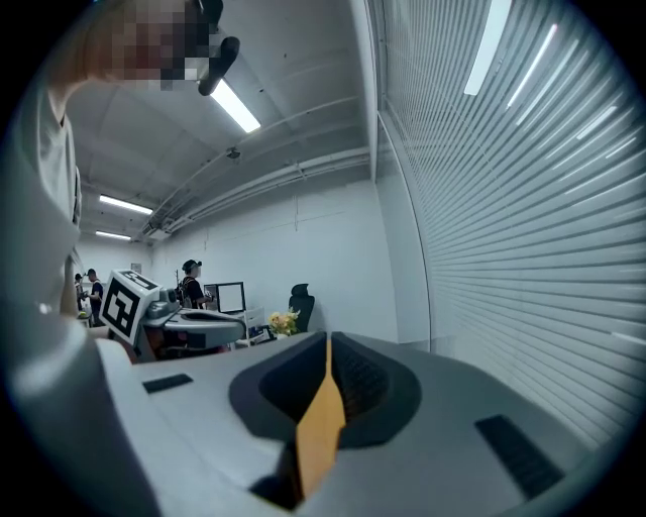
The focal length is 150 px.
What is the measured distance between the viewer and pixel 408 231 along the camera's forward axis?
959mm

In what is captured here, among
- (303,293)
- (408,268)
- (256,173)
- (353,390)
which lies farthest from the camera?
(256,173)

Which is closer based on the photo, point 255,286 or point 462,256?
point 462,256

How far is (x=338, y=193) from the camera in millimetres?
2420

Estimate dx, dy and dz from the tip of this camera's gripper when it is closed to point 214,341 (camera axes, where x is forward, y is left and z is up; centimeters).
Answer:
(4.3, 13.1, -5.3)

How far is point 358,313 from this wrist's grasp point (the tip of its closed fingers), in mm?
2188

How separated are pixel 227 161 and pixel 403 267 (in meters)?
3.507

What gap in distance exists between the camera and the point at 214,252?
3049 millimetres

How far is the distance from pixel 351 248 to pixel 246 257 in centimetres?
198.3

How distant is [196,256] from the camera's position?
326.4 cm

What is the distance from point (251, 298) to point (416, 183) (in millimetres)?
2897

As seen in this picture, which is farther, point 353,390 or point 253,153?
point 253,153

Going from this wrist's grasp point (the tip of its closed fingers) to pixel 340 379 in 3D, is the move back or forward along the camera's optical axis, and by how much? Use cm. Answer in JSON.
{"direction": "back", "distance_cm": 2.5}

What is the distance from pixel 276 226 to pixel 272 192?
77.5 centimetres

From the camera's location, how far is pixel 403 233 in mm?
1099

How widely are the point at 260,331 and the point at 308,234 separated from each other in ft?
5.535

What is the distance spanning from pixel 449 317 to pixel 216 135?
12.776ft

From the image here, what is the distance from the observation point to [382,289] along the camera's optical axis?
2.037m

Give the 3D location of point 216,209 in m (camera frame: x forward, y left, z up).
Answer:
(2.715, 2.295, 0.976)

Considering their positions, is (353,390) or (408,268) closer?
(353,390)

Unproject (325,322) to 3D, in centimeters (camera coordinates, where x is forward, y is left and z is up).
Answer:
(222.0, 1.4, -101.5)

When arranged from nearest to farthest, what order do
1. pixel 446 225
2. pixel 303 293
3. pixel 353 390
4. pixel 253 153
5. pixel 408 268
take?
pixel 353 390
pixel 446 225
pixel 408 268
pixel 303 293
pixel 253 153

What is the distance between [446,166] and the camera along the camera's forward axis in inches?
16.12

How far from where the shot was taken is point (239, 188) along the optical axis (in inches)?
89.24

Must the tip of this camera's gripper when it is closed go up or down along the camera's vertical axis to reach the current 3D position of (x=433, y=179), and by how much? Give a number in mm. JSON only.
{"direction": "up", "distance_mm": 377}

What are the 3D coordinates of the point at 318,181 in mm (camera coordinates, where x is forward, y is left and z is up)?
(2566, 143, 1342)

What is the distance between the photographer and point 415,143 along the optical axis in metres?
0.586
